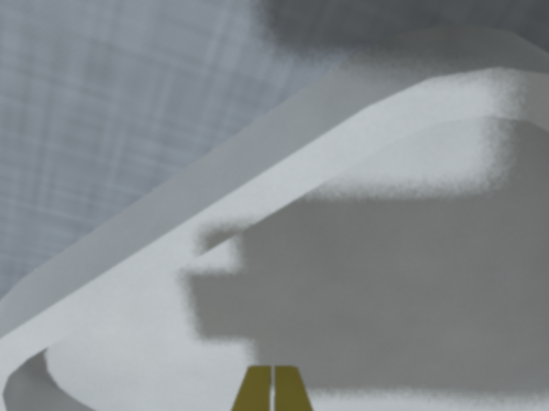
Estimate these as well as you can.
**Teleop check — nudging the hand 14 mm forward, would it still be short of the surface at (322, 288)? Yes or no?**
yes

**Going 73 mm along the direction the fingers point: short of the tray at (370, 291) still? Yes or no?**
no

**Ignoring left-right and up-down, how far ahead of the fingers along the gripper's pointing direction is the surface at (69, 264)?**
16 mm

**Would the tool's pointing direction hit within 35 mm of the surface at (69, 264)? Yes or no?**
no

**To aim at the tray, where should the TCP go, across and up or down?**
right 24 mm, then up 2 mm

